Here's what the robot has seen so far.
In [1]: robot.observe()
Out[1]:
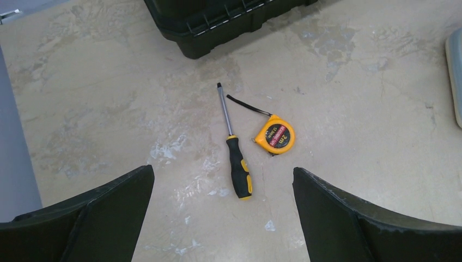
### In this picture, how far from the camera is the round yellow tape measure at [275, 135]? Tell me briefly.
38.0 cm.

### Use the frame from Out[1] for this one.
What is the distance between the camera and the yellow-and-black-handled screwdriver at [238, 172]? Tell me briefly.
Roughly 36.5 cm from the viewpoint.

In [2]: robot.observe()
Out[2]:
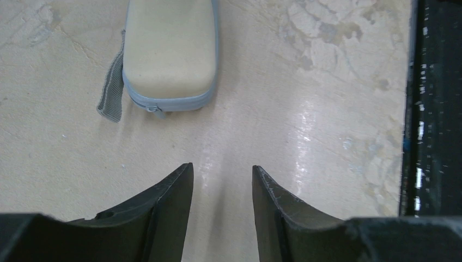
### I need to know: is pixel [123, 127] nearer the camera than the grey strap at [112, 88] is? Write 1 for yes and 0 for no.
0

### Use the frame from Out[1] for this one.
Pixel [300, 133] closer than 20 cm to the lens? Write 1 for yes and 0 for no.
0

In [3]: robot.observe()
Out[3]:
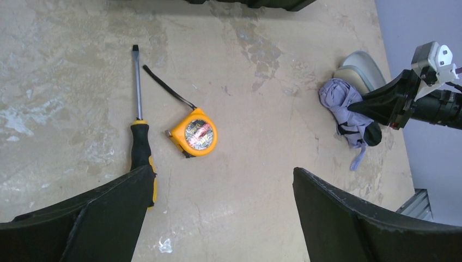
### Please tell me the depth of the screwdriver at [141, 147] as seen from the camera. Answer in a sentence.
That's 26.8 cm.

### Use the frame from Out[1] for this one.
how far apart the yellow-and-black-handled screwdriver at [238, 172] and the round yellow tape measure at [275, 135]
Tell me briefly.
Looks like 8.3 cm.

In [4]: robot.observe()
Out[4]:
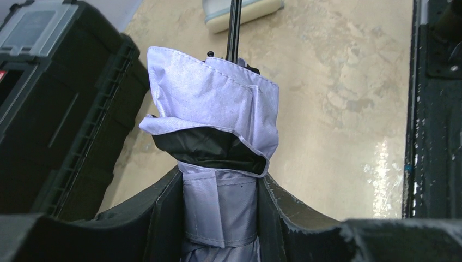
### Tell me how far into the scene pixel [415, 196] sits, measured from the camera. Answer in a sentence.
I'd say 34.8 cm.

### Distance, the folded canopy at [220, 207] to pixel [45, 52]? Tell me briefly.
Looks like 39.5 cm.

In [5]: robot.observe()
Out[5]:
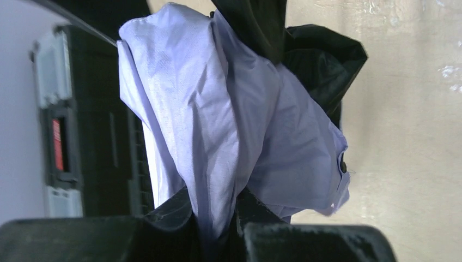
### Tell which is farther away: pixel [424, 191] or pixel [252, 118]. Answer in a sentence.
It would be pixel [424, 191].

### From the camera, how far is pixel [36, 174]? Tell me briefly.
Looks like 48.8 cm.

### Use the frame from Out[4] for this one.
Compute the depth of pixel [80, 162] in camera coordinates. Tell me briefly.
Looks like 37.1 cm.

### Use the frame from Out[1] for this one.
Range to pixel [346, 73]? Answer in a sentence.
I'd estimate 41.7 cm.

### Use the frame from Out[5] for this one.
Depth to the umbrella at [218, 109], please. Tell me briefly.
Roughly 8.4 cm.

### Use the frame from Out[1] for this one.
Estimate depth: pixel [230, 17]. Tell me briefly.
Roughly 31.8 cm from the viewpoint.

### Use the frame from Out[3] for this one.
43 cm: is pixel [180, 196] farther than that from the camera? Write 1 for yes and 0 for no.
0

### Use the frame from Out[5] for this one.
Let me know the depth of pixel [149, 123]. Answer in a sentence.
It's roughly 10.5 cm from the lens.

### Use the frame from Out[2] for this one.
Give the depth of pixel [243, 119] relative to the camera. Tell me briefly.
21.3 cm or so.

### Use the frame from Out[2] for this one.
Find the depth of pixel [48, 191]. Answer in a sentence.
That's 18.6 cm.

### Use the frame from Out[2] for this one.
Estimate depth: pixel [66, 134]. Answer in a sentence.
Its depth is about 19.8 cm.

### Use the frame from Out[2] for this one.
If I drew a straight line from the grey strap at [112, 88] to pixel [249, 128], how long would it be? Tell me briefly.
roughly 11.4 cm

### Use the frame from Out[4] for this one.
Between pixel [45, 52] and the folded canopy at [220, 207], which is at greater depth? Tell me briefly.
pixel [45, 52]

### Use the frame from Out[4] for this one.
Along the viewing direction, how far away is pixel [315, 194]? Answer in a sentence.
It's 38.2 cm away.

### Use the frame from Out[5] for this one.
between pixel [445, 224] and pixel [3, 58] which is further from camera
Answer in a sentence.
Pixel [3, 58] is farther.

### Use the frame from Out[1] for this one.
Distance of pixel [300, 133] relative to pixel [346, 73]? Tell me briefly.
approx 13.9 cm

